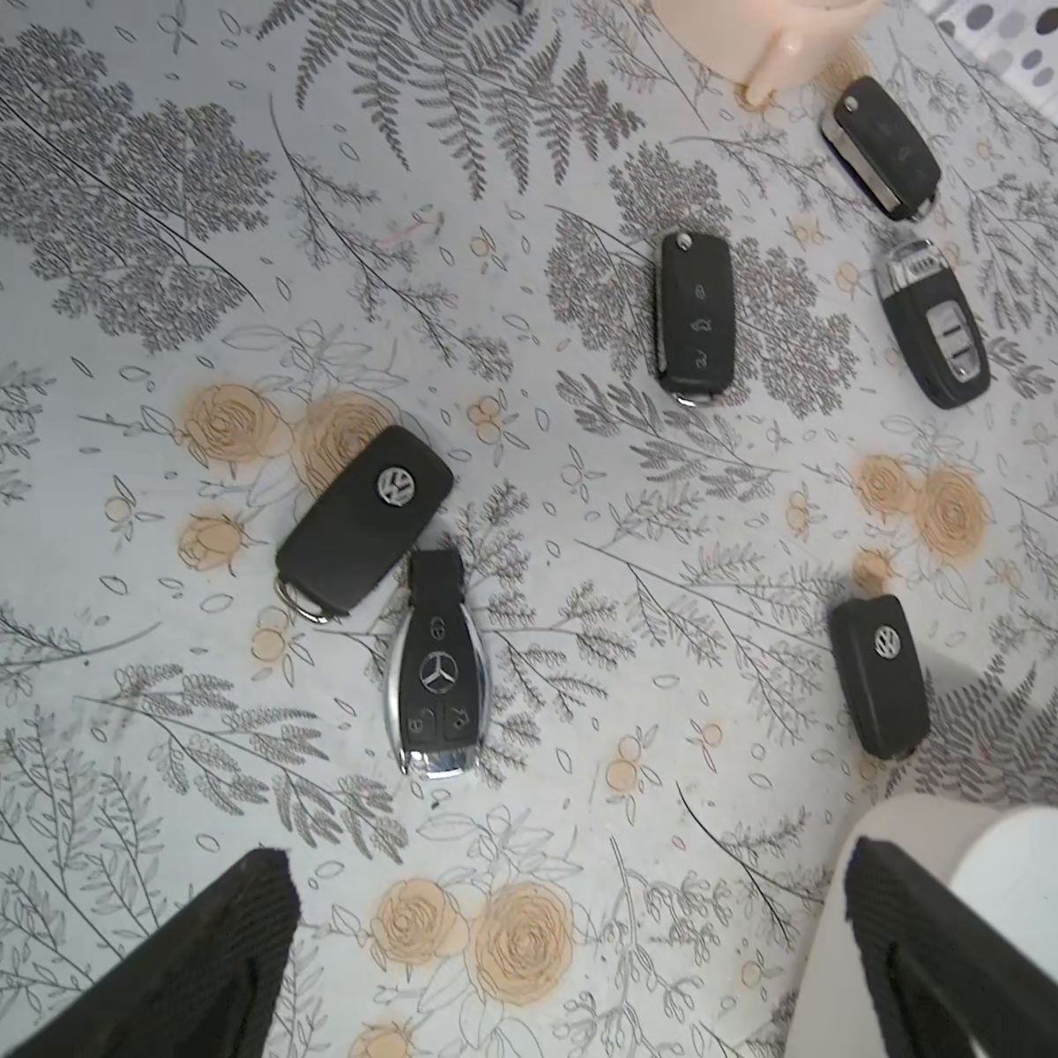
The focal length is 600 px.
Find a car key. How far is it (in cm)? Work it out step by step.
Location: (435, 670)
Edges: (388, 663), (484, 663)
Apparent size = 484 − 388 = 96 px
True size ≈ 3.3 cm
Distance = focal length × true size ÷ apparent size = 600 × 3.3 ÷ 96 = 20.6 cm
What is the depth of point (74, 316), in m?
0.20
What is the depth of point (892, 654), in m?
0.26
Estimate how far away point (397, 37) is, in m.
0.24
